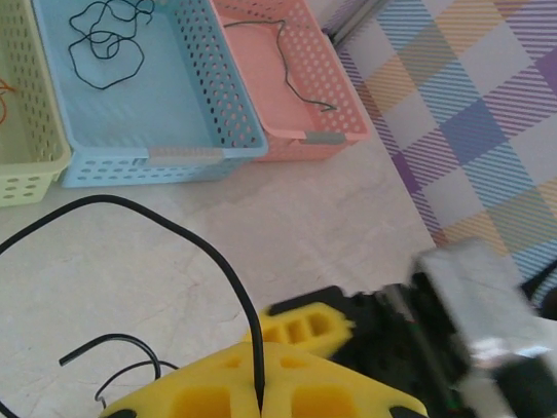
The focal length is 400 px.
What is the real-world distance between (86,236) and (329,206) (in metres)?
0.343

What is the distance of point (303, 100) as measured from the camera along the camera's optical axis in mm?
662

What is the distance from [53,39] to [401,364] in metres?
0.471

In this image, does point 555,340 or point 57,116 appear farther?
point 57,116

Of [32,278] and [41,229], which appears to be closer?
[32,278]

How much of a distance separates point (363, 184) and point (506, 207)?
0.257m

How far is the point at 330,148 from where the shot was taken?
578 mm

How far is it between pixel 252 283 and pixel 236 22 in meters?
0.438

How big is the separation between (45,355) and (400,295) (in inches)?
10.90

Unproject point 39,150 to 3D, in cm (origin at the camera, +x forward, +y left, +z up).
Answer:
(34.2, 21.0, 5.2)

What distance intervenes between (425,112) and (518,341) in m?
0.736

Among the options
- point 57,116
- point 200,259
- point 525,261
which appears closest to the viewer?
point 57,116

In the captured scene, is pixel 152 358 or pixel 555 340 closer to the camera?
pixel 555 340

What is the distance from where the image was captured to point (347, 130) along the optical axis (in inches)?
24.16

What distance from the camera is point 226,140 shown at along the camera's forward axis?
487 millimetres

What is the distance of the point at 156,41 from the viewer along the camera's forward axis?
0.525 metres

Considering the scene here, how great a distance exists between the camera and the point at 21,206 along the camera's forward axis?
1.120 feet

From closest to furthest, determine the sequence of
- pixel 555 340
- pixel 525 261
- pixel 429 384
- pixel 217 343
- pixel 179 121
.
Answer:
pixel 555 340, pixel 429 384, pixel 217 343, pixel 179 121, pixel 525 261

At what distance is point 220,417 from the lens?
71 mm

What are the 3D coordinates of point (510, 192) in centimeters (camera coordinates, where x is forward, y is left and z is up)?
(70.1, -39.2, 2.8)

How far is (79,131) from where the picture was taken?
1.319 ft

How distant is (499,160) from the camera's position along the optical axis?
2.322 ft

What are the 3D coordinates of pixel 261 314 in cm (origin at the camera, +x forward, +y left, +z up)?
(18.7, 0.8, -4.9)
